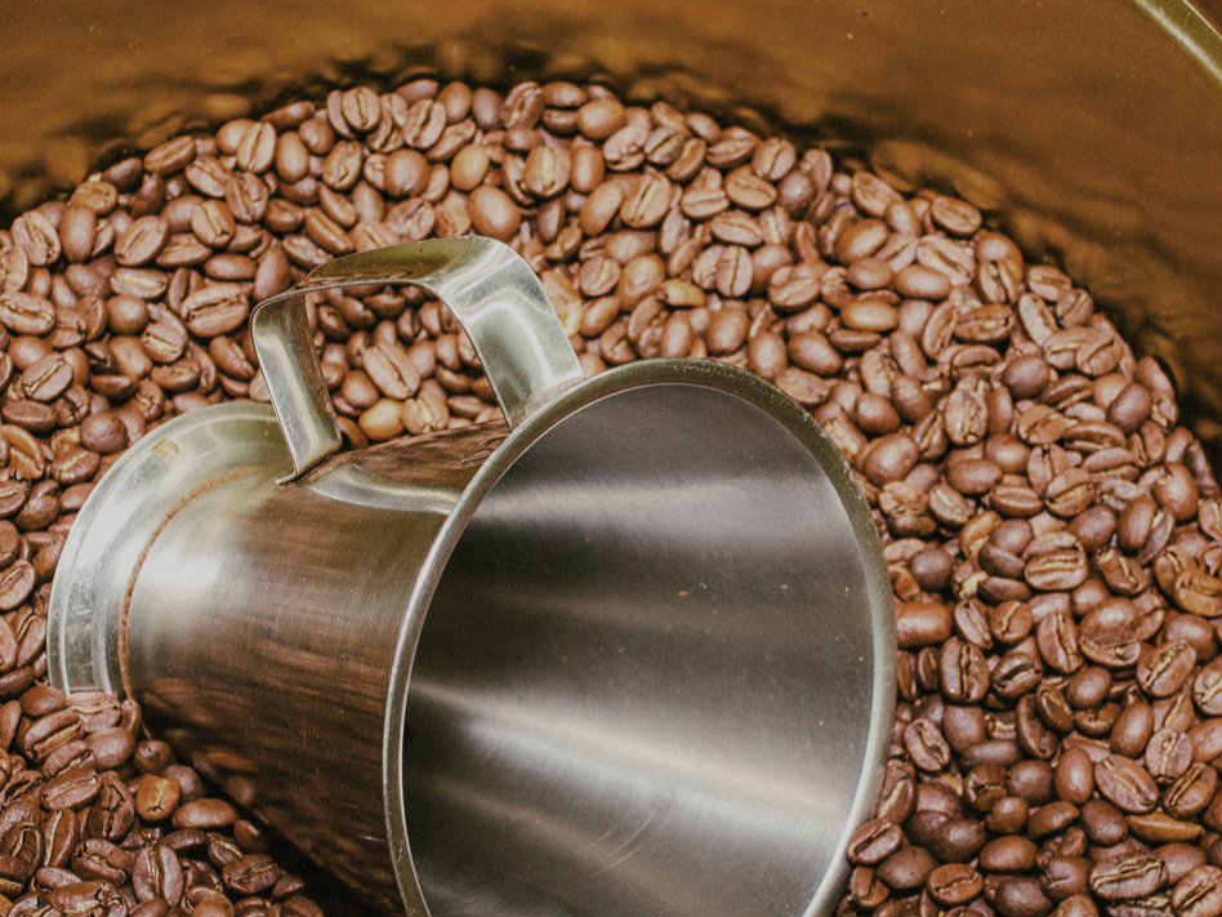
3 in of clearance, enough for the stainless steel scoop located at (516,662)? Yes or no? No.
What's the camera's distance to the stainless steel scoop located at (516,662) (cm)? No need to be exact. 35
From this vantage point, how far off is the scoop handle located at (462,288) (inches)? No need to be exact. 11
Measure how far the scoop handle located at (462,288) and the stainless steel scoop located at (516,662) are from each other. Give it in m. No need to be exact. 0.10
